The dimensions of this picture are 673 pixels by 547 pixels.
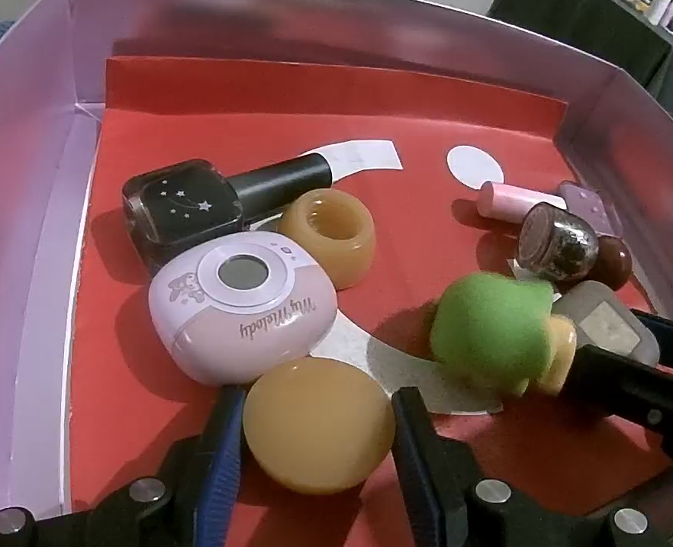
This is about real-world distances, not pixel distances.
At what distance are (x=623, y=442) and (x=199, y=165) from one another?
0.19 m

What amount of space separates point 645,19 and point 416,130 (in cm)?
131.3

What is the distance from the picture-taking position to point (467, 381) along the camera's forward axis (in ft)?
0.49

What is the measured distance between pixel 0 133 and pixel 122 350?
0.08m

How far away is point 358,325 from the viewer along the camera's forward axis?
0.511ft

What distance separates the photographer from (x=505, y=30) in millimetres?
214

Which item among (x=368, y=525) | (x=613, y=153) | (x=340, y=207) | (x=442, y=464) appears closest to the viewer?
(x=442, y=464)

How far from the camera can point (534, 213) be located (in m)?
0.19

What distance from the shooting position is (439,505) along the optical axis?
0.07 metres

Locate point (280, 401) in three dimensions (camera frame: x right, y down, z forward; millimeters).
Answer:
(-13, 31, 111)

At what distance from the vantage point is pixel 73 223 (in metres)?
0.15

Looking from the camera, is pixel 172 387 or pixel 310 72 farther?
pixel 310 72

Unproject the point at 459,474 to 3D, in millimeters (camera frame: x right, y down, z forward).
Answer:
(25, 39, 84)

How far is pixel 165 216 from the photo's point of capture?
13.9 cm

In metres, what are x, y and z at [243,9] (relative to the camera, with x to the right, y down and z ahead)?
(-0.039, -0.114, 0.178)

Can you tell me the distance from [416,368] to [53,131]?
163 millimetres

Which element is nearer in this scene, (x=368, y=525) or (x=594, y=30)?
(x=368, y=525)

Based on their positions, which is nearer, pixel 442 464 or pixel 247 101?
pixel 442 464

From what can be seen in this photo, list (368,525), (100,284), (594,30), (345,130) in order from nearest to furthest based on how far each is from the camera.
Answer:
1. (368,525)
2. (100,284)
3. (345,130)
4. (594,30)

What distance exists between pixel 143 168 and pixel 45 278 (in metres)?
0.06

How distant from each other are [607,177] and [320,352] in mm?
232

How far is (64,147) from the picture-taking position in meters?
0.17

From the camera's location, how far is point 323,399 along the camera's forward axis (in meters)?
0.11
